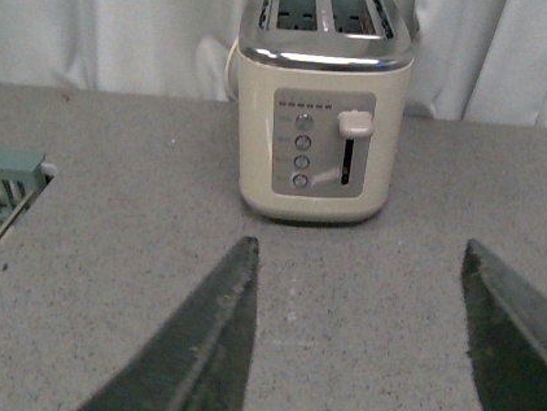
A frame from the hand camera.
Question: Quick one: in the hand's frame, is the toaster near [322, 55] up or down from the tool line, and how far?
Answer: 67 mm down

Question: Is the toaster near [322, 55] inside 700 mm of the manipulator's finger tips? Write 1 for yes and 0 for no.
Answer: 1

